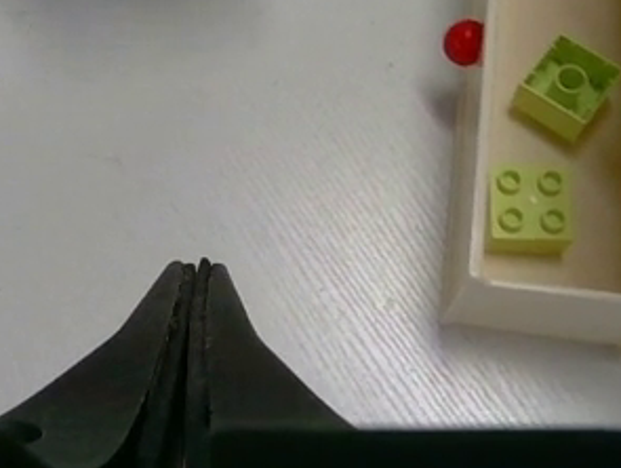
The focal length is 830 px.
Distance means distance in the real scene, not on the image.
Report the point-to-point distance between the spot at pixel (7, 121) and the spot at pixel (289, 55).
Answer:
Roughly 14.0 cm
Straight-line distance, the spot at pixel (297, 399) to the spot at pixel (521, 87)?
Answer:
Roughly 29.4 cm
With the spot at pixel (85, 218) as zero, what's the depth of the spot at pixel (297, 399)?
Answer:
Roughly -28.0 cm
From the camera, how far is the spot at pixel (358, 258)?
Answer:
Roughly 35.9 cm
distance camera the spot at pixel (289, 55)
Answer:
Roughly 39.1 cm
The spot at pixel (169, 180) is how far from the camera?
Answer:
Roughly 37.3 cm
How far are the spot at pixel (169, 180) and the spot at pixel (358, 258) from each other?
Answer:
Roughly 9.3 cm
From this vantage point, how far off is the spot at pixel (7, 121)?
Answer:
Roughly 38.5 cm
